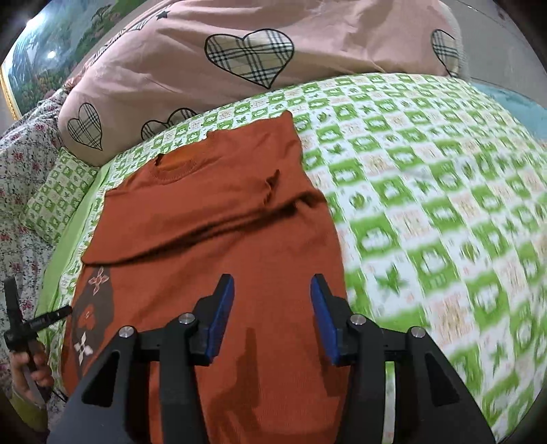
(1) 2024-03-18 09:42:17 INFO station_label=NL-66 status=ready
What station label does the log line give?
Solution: The station label is NL-66.
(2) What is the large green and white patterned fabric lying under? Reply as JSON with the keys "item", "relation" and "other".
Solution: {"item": "green and white patterned fabric", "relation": "under", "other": "reddish-brown garment"}
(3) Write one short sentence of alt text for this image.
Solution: Black gripper fingers reach over reddish-brown clothing laid out on a bed, with a pink heart-patterned fabric behind it.
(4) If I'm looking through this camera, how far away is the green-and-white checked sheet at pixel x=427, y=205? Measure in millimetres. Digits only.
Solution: 161
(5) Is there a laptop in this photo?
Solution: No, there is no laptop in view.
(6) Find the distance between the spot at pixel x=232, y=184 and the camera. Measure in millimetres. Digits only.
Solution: 279
